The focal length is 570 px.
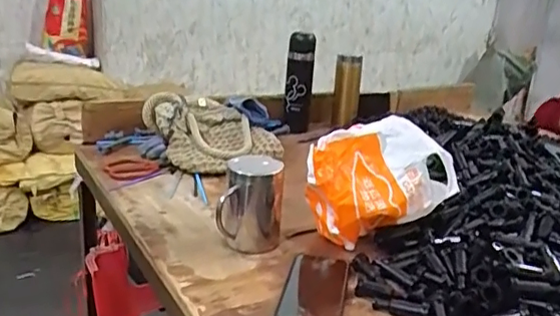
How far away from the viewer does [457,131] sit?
3.772 ft

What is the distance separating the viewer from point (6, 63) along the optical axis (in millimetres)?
2310

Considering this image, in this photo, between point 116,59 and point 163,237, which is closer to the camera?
point 163,237

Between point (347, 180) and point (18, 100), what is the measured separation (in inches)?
71.65

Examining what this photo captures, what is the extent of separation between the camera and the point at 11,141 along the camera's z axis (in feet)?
6.875

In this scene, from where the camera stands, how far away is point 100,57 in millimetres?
2753

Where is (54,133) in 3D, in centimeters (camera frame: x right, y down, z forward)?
(-86.2, -9.2, 216.8)

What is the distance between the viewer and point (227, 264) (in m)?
0.754

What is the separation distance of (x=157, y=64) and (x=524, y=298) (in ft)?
7.610

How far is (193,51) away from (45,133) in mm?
882

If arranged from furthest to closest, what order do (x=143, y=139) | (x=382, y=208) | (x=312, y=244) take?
(x=143, y=139), (x=312, y=244), (x=382, y=208)

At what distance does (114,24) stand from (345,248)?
179.7cm

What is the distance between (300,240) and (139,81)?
6.720 ft

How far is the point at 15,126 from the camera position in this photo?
2.093 metres

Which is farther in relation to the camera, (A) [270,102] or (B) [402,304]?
(A) [270,102]

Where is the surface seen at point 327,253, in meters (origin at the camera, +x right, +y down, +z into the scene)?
(0.066, 0.134, 0.801)

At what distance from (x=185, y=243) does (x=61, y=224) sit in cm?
172.8

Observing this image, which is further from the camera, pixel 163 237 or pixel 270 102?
pixel 270 102

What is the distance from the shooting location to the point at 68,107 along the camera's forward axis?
7.333 ft

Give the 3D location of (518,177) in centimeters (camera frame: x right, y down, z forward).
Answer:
(39.3, 3.1, 93.4)

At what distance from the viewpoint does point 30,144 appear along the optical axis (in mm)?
2134

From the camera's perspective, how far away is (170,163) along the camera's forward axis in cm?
104.7

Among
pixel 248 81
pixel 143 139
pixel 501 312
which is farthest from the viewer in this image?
pixel 248 81
